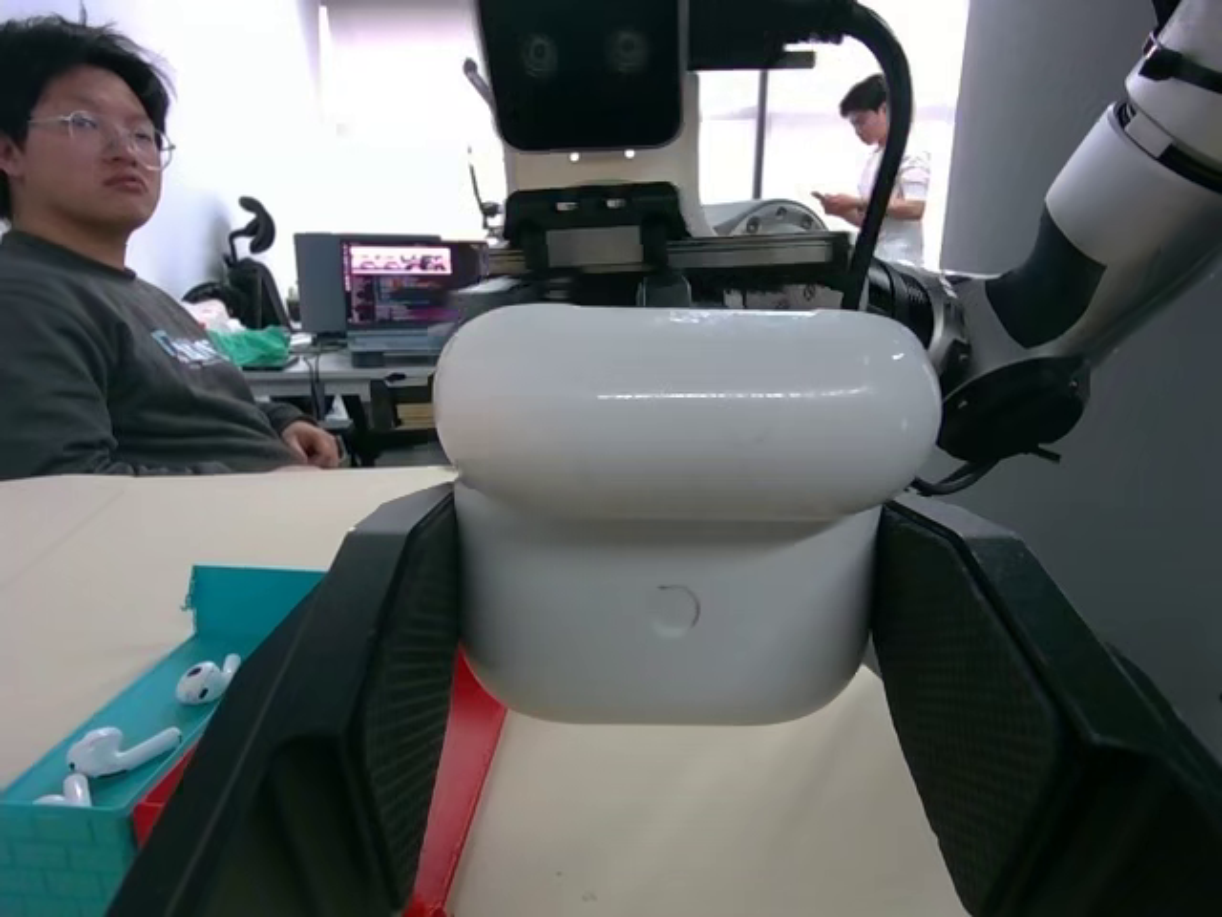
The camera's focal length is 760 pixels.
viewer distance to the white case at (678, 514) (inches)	3
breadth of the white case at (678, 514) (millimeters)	49
